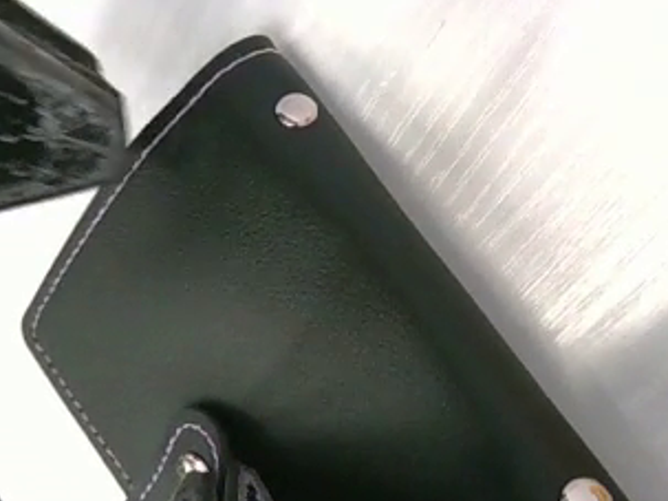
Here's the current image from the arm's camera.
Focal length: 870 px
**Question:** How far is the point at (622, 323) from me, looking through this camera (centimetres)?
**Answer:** 12.4 centimeters.

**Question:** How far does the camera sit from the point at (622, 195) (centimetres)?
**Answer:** 12.3 centimeters.

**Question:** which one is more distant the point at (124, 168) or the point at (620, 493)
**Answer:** The point at (124, 168).

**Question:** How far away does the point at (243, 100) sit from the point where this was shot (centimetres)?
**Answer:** 14.5 centimeters.

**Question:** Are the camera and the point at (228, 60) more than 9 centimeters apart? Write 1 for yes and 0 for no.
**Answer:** 1

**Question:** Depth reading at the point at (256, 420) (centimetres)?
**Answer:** 14.6 centimeters.

